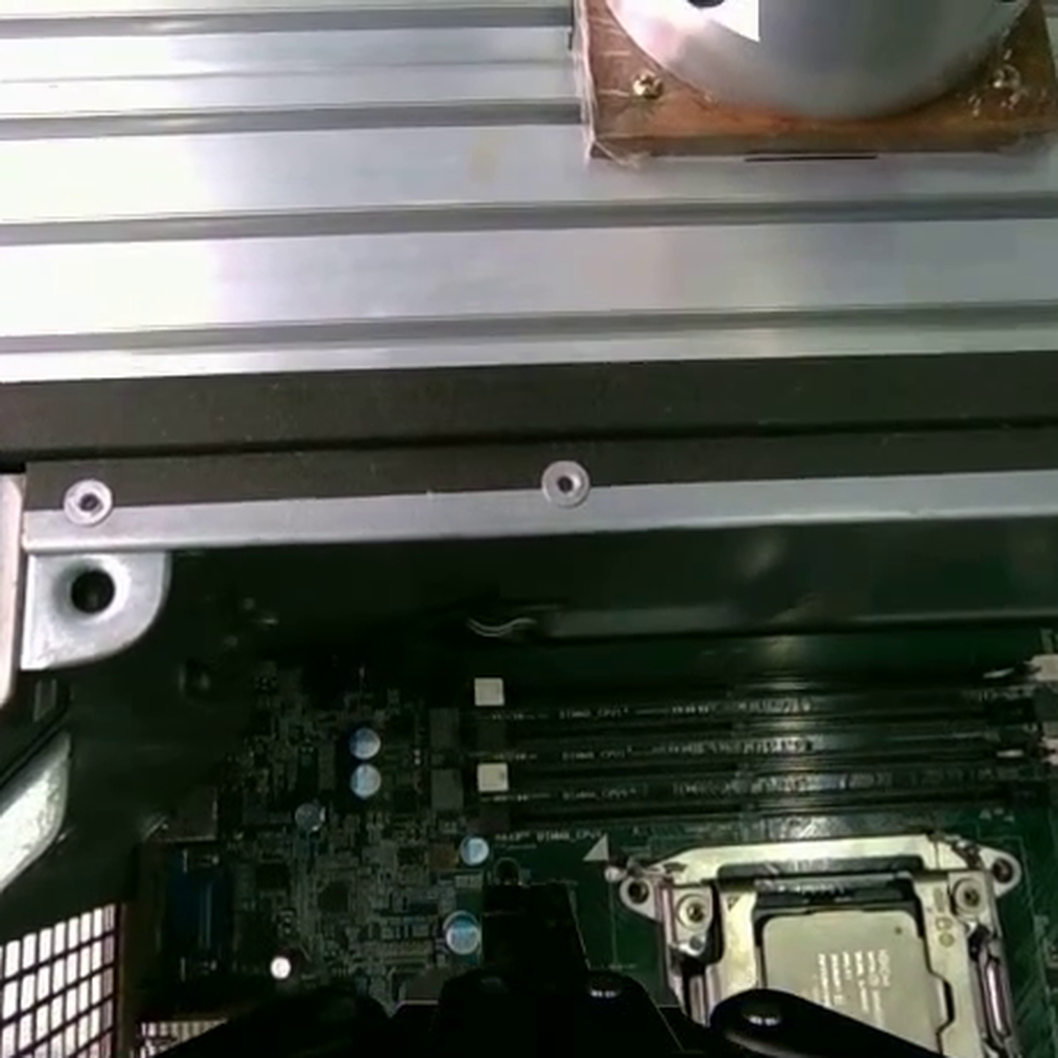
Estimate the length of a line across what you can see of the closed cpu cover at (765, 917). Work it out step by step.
Real size ≈ 9.7 cm
Endpoints: (613, 887), (1004, 964)
Apparent size = √((1004 - 613)² + (964 - 887)²) = 399 px
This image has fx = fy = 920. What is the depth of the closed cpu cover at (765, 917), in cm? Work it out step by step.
Distance = focal length × real size / apparent size = 920 × 9.7 / 399 = 22.4 cm
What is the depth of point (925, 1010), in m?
0.216
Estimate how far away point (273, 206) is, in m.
0.295
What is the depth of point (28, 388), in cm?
9.6
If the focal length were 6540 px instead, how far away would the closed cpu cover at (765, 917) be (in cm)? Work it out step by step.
Distance = focal length × real size / apparent size = 6540 × 9.7 / 399 = 159.0 cm
